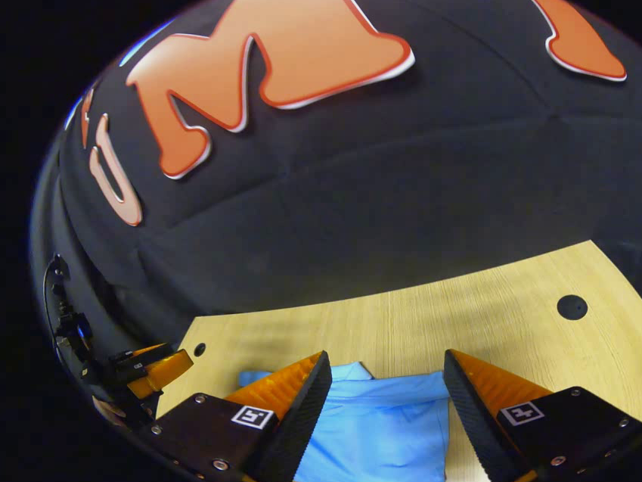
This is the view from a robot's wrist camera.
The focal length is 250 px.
I'd like the distance from the camera to point (478, 256). approx. 0.334m
is point (572, 342) nearer to camera compared to point (407, 324)
Yes or no? yes
Let me check the distance from point (478, 256) to point (181, 186). approx. 0.489m
how far is it point (323, 174) to point (284, 381) approx. 0.237m
What's the depth to point (323, 174)? approx. 0.272m
